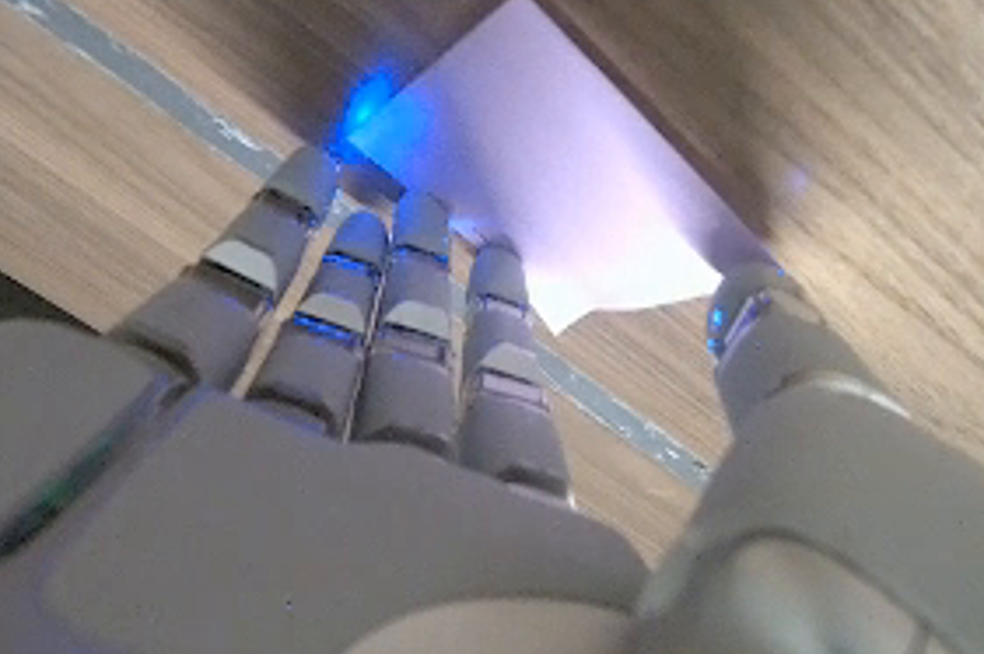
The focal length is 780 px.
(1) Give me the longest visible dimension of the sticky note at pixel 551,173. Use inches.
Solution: roughly 2.8 inches
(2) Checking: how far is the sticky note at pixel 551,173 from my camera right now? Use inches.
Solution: roughly 6.2 inches
